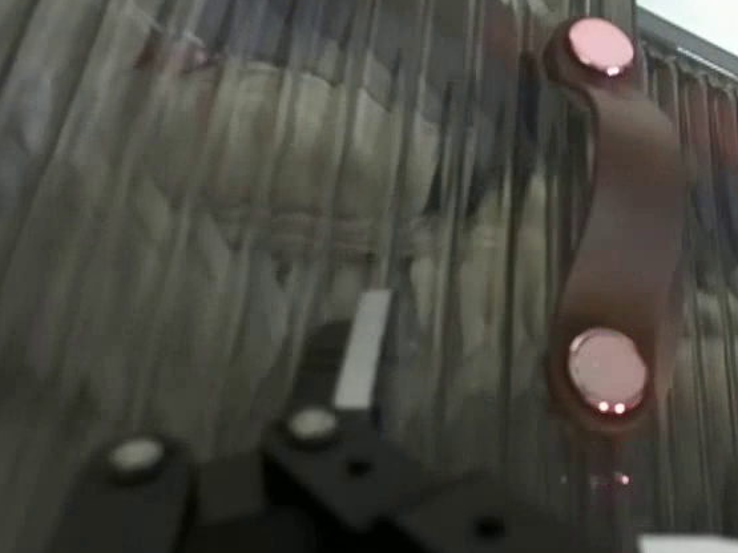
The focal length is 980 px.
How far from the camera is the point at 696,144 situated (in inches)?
10.95

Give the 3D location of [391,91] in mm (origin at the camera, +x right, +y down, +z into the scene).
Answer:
(6, -46, 240)

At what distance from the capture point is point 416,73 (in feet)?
0.81

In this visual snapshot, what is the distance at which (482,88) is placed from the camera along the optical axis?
25.2 centimetres

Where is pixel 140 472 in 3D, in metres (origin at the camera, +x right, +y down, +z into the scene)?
(-0.024, 0.021, 0.108)

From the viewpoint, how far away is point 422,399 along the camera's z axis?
0.21m

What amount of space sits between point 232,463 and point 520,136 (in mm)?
152

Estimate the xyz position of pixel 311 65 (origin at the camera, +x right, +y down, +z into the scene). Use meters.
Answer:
(-0.013, -0.051, 0.234)

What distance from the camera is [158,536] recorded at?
10.1 centimetres

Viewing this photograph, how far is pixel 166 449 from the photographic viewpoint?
0.11m

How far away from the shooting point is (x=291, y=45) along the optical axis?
9.22 inches

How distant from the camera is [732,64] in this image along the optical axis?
0.972ft

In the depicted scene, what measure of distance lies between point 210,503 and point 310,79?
0.14 meters

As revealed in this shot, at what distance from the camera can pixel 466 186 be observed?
0.773 ft
